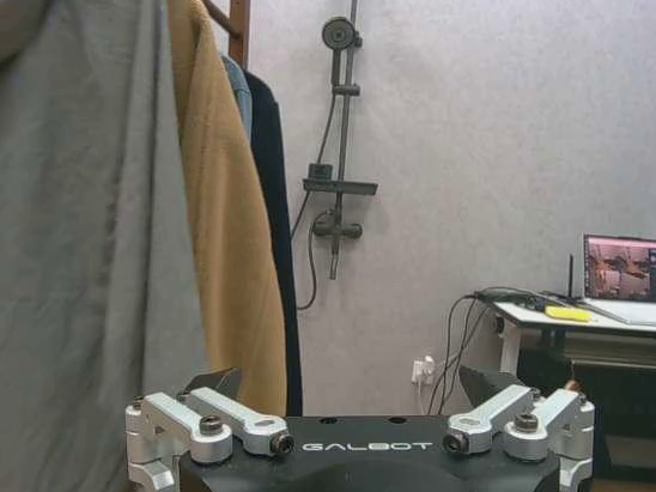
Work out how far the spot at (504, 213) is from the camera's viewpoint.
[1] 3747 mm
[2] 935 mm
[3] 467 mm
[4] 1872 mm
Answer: [4]
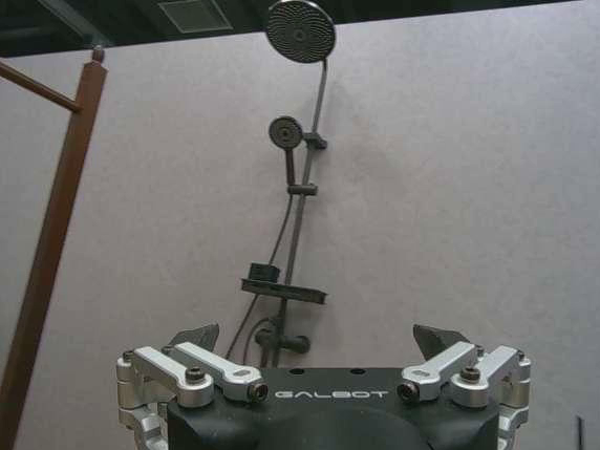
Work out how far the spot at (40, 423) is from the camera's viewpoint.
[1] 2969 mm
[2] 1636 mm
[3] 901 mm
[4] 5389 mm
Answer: [2]
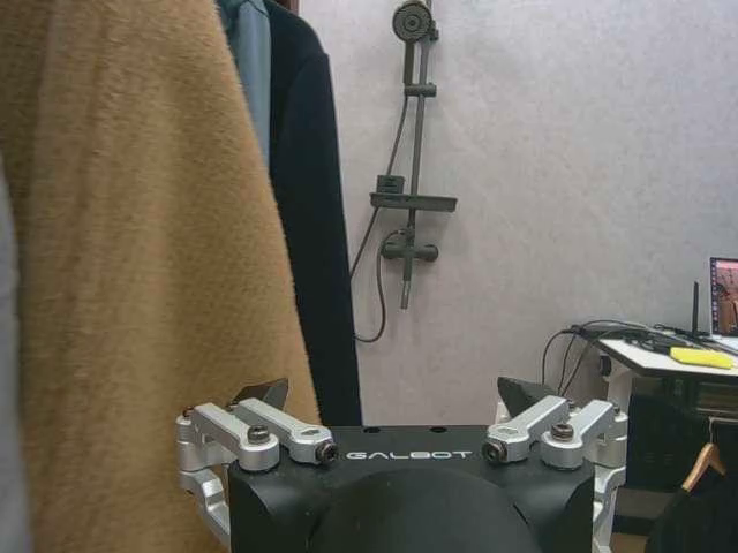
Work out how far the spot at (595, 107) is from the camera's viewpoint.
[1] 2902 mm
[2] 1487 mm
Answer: [2]
